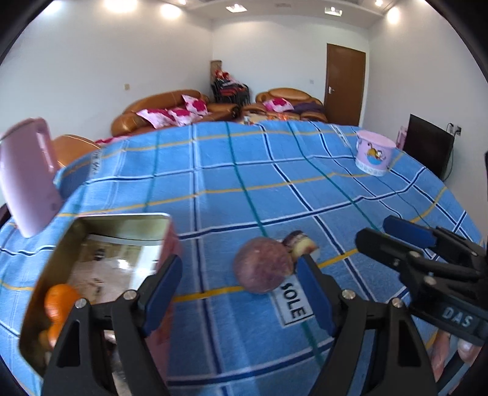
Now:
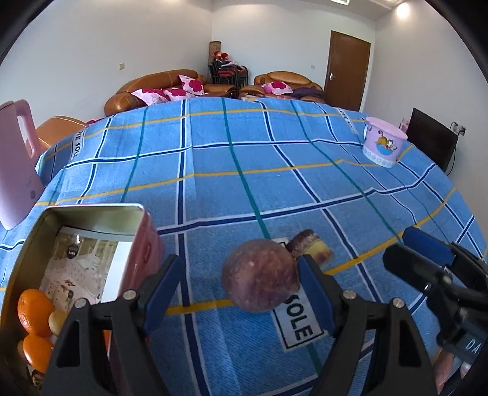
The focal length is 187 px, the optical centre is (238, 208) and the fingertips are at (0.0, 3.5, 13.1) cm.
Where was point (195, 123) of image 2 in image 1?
[203, 147]
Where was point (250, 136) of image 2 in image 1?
[252, 157]
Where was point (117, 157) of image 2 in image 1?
[135, 176]
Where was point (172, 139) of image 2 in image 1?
[184, 161]
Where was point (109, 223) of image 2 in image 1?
[135, 230]
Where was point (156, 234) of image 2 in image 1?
[177, 239]
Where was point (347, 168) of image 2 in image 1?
[338, 180]
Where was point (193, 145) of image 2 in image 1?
[203, 166]
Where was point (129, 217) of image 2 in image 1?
[154, 225]
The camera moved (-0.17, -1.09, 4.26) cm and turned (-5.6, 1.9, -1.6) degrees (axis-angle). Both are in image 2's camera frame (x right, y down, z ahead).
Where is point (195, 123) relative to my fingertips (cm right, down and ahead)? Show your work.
Match in image 1: (203, 147)
Lens distortion: small
With the camera's turn undone = (203, 147) rotated by (5.6, -1.9, 1.6) degrees = (197, 124)
Disparity in x = 197 - 195 = 2 px, too small to triangulate
Depth ≈ 29.9 cm
Right of the camera ≈ -7.7 cm
Down from the camera ≈ -14.9 cm
From the fingertips = (right, down, depth) - fingertips = (-7.7, -14.9, 29.9) - (0.0, 3.5, 13.1) = (-7.7, -18.4, 16.8) cm
Between the fingers? no
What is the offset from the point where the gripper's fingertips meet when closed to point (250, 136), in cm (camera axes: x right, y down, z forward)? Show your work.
Match in image 1: (252, 157)
Lens distortion: small
With the camera's turn undone = (252, 157) rotated by (5.6, -1.9, 1.6) degrees = (248, 137)
Disparity in x = 248 - 250 = -2 px, too small to triangulate
Depth ≈ 30.9 cm
Right of the camera ≈ 2.1 cm
Down from the camera ≈ -12.5 cm
From the fingertips = (right, down, depth) - fingertips = (2.1, -12.5, 30.9) - (0.0, 3.5, 13.1) = (2.1, -16.0, 17.8) cm
Between the fingers? no
